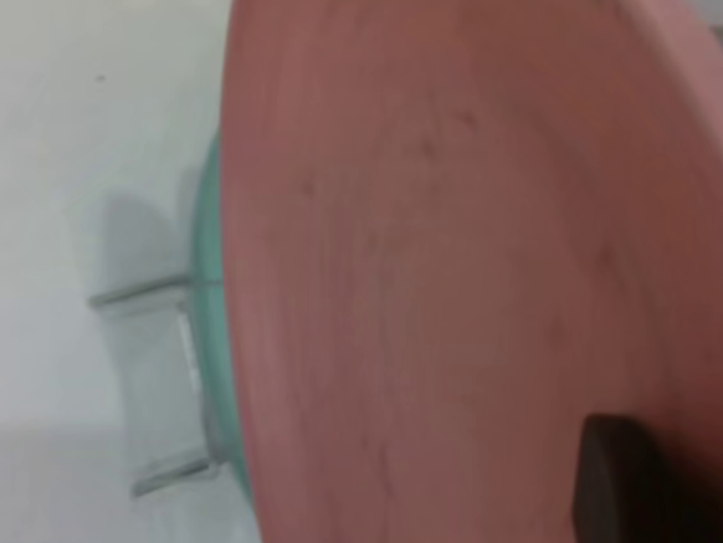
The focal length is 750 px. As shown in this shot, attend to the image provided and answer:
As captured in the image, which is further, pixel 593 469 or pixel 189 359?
pixel 189 359

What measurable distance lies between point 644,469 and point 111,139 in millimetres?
323

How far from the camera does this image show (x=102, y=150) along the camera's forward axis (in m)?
0.366

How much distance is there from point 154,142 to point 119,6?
2.76 inches

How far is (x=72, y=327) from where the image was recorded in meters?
0.345

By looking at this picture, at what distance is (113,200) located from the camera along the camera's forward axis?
36.4 centimetres

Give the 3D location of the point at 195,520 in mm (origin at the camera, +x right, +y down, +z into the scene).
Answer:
(-79, 118, 358)

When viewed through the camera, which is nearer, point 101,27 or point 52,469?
point 52,469

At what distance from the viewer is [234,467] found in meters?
0.369

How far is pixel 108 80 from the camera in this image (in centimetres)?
37.4

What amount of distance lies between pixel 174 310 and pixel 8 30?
0.149 metres

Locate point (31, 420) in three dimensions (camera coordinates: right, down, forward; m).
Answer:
(-0.143, 0.065, 0.330)

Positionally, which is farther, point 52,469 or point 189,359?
point 189,359

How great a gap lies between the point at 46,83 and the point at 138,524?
0.686 feet

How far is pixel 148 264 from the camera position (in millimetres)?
368

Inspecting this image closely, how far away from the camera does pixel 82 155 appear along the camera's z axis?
361 mm

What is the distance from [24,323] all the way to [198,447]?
0.098 metres

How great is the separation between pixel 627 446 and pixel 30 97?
0.327 metres

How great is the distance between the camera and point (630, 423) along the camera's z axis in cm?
12.0

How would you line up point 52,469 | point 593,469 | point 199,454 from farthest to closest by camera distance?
point 199,454, point 52,469, point 593,469

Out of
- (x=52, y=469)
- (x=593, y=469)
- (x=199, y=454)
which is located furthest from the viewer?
(x=199, y=454)

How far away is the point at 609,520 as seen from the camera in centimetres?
9.7

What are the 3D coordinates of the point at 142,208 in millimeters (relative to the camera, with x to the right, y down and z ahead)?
(-107, -31, 371)
